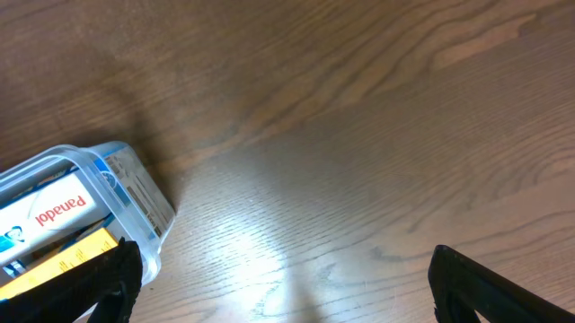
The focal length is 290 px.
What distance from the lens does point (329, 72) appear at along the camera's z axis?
31.1cm

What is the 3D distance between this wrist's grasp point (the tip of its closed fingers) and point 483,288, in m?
0.055

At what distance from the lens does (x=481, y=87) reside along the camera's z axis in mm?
325

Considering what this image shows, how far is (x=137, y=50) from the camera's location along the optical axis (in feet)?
0.963

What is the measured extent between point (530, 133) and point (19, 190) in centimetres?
55.0

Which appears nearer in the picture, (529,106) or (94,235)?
(94,235)

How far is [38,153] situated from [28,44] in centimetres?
11.2

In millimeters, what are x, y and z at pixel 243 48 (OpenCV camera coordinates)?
(-42, -116, 300)

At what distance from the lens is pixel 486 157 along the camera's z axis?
13.61 inches

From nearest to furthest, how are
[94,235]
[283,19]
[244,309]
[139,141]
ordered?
[94,235]
[283,19]
[139,141]
[244,309]

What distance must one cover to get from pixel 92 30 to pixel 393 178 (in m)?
0.359

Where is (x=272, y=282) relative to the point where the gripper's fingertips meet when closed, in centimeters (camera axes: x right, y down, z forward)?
(-1.5, 12.0, 27.3)

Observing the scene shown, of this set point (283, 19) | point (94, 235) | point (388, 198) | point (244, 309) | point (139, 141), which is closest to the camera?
point (94, 235)

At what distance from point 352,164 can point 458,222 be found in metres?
0.161

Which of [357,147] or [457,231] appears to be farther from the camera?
[457,231]

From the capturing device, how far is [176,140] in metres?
0.318

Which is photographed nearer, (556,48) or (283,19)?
(283,19)

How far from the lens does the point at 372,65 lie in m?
0.312

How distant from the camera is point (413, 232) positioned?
364mm

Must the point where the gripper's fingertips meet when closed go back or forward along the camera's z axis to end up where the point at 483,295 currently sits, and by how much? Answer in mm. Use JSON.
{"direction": "back", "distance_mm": 25}

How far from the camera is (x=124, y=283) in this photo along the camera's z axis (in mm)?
86

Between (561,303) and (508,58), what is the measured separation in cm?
35.3

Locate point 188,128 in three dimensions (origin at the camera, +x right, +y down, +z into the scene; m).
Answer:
(-0.105, -0.034, 0.316)

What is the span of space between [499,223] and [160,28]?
0.460 meters

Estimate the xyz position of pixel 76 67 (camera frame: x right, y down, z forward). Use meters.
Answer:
(-0.212, -0.094, 0.294)

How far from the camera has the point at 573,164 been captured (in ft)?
1.165

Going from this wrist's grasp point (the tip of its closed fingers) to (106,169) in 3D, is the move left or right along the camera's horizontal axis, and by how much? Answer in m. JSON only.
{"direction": "left", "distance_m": 0.151}
